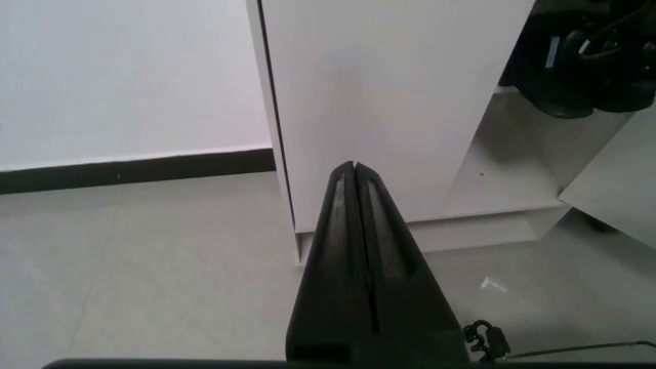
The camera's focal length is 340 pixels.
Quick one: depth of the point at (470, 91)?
31.4 cm
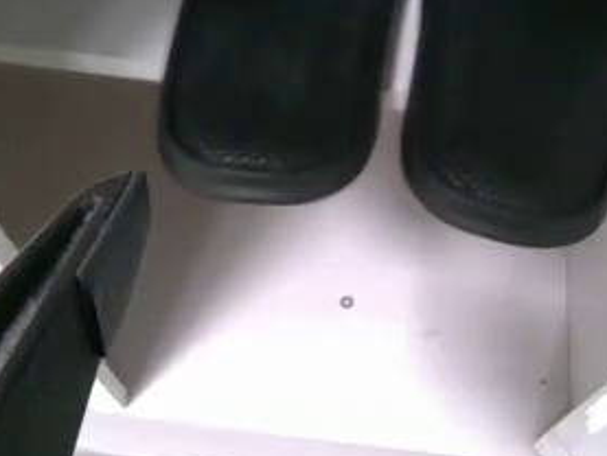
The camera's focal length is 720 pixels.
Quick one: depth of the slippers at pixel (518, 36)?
22.0 cm
